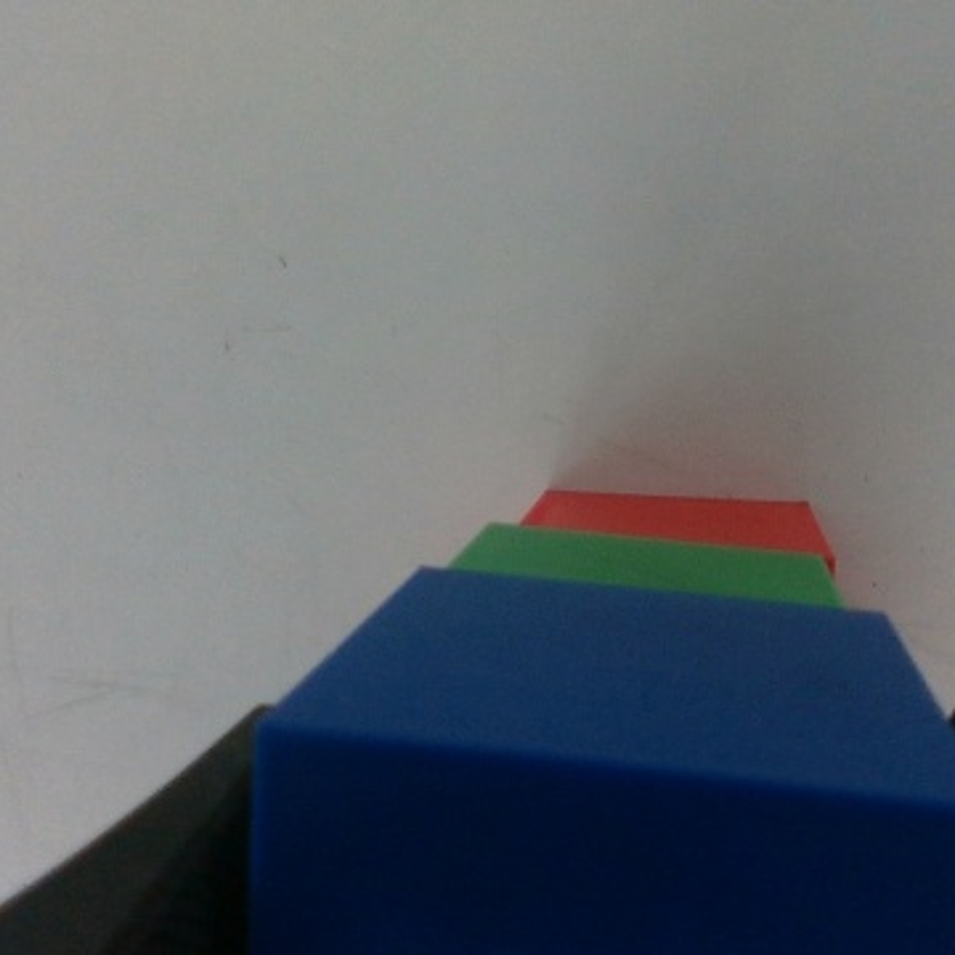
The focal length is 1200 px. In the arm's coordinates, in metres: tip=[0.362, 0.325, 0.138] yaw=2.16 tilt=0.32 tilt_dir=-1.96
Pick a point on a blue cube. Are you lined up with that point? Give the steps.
Blue cube: at (616, 757)
Going straight down, the gripper lands at: (619, 794)
Error right in the image ≈ 0.004 m
Error up in the image ≈ 0.014 m
Image right, in the arm's axes = (cos(yaw), sin(yaw)) = (cos(2.16), sin(2.16)) = (-0.556, 0.831)
Image up, in the arm's axes = (-sin(yaw), cos(yaw)) = (-0.831, -0.556)
Move = error right × image right + error up × image up = 0.004 × (-0.556, 0.831) + 0.014 × (-0.831, -0.556) = (-0.014, -0.004) m
Goal = tip + move = (0.362, 0.325) + (-0.014, -0.004) = (0.348, 0.321) m
Distance to move = √((-0.014)² + (-0.004)²) = 0.015 m
Lined up (within 0.02 m)? 0.015 < 0.02, so yes
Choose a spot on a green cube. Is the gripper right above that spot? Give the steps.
Green cube: at (648, 563)
Going straight down, the gripper lands at: (619, 794)
Error right in the image ≈ -0.003 m
Error up in the image ≈ 0.014 m
Image right, in the arm's axes = (cos(yaw), sin(yaw)) = (cos(2.16), sin(2.16)) = (-0.556, 0.831)
Image up, in the arm's axes = (-sin(yaw), cos(yaw)) = (-0.831, -0.556)
Move = error right × image right + error up × image up = -0.003 × (-0.556, 0.831) + 0.014 × (-0.831, -0.556) = (-0.010, -0.010) m
Goal = tip + move = (0.362, 0.325) + (-0.010, -0.010) = (0.352, 0.315) m
Distance to move = √((-0.010)² + (-0.010)²) = 0.014 m
Lined up (within 0.02 m)? 0.014 < 0.02, so yes
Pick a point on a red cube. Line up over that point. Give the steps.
Red cube: at (683, 518)
Going straight down, the gripper lands at: (619, 794)
Error right in the image ≈ 0.000 m
Error up in the image ≈ 0.016 m
Image right, in the arm's axes = (cos(yaw), sin(yaw)) = (cos(2.16), sin(2.16)) = (-0.556, 0.831)
Image up, in the arm's axes = (-sin(yaw), cos(yaw)) = (-0.831, -0.556)
Move = error right × image right + error up × image up = 0.000 × (-0.556, 0.831) + 0.016 × (-0.831, -0.556) = (-0.013, -0.009) m
Goal = tip + move = (0.362, 0.325) + (-0.013, -0.009) = (0.349, 0.316) m
Distance to move = √((-0.013)² + (-0.009)²) = 0.016 m
Lined up before the move (within 0.02 m)? 0.016 < 0.02, so yes
